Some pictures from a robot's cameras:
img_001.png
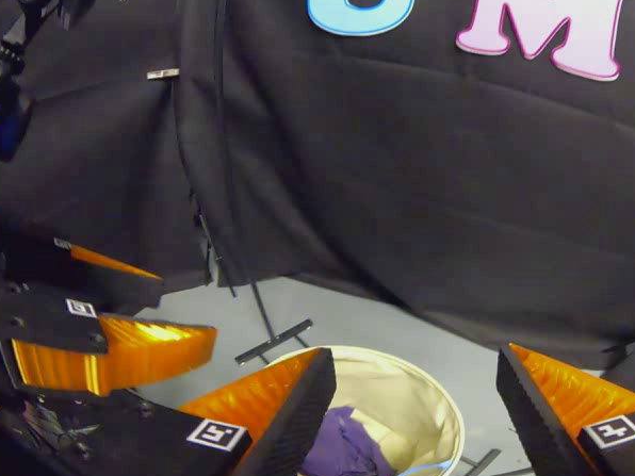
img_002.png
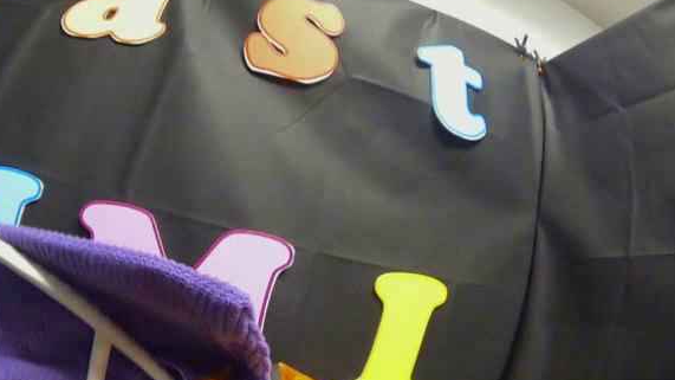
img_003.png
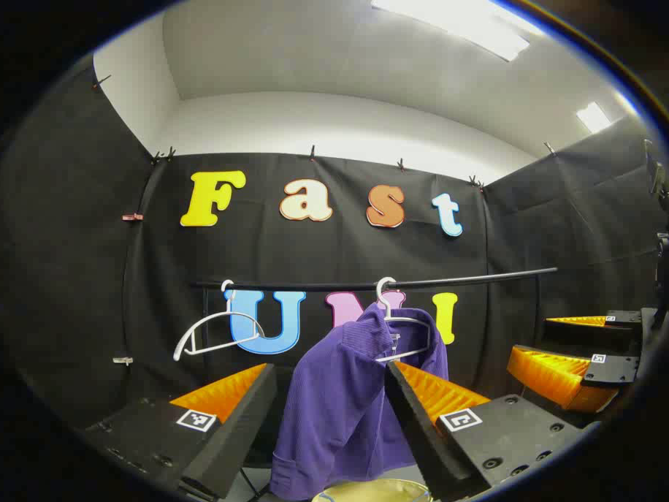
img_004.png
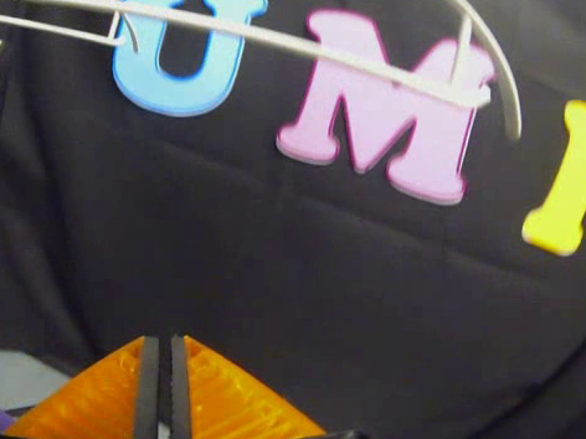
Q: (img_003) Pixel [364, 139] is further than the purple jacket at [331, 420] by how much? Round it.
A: Roughly 139 cm.
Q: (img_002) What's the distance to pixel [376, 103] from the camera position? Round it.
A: Roughly 74 cm.
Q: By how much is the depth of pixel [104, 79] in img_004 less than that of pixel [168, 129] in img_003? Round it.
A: 65 cm.
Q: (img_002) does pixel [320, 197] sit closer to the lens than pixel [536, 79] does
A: Yep.
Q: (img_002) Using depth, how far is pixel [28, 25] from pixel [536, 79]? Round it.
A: Roughly 135 cm.
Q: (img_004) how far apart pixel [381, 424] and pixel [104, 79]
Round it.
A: Roughly 110 cm.
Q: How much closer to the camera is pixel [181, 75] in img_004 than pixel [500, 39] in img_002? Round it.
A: 33 cm.
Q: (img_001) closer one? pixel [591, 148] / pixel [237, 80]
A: Pixel [591, 148].
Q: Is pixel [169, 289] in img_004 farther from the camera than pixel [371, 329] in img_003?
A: Yep.
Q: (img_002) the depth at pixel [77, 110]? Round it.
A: Roughly 52 cm.
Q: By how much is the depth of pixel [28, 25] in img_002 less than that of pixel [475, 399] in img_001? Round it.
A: 44 cm.
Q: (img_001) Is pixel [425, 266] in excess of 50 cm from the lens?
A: Yep.
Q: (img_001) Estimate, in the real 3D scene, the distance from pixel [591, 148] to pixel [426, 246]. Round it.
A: Roughly 55 cm.
